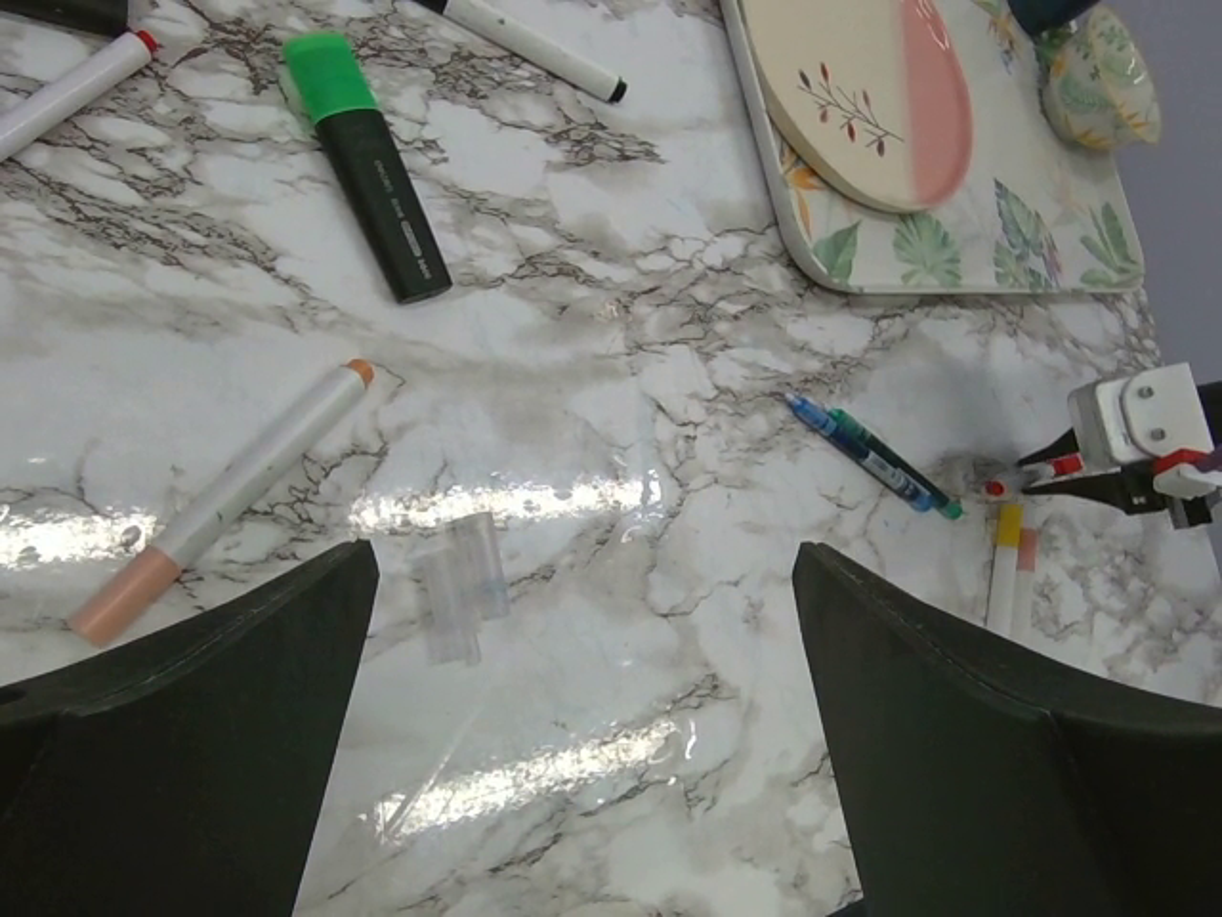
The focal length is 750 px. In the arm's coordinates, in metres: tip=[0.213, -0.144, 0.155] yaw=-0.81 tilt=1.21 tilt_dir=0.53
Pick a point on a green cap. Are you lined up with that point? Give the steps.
Green cap: at (323, 77)
Spot straight below the gripper: (388, 613)
Offset right in the image ≈ -0.046 m
Offset up in the image ≈ 0.196 m
Image right, in the arm's axes = (cos(yaw), sin(yaw)) = (cos(-0.81), sin(-0.81)) = (0.689, -0.724)
Image up, in the arm's axes = (-sin(yaw), cos(yaw)) = (0.724, 0.689)
Move = offset right × image right + offset up × image up = -0.046 × (0.689, -0.724) + 0.196 × (0.724, 0.689) = (0.110, 0.168) m
Goal = tip + move = (0.213, -0.144) + (0.110, 0.168) = (0.323, 0.024) m
Distance to move = √(0.110² + 0.168²) = 0.201 m
Lined up (within 0.02 m)? 0.201 ≥ 0.02, so no
